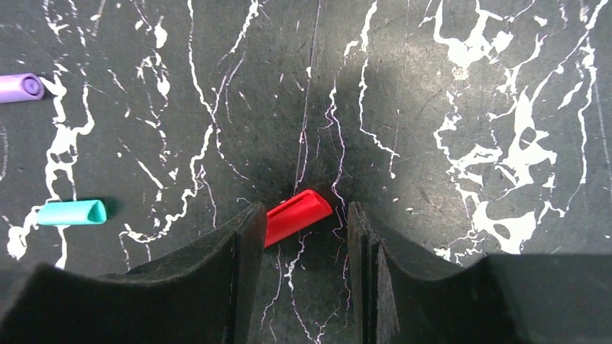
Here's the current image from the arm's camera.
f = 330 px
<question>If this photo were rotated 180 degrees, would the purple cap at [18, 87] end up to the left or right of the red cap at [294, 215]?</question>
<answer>right</answer>
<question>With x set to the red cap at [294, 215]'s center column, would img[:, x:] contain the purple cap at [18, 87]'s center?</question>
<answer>no</answer>
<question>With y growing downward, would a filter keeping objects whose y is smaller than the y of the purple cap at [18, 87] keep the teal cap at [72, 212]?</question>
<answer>no</answer>
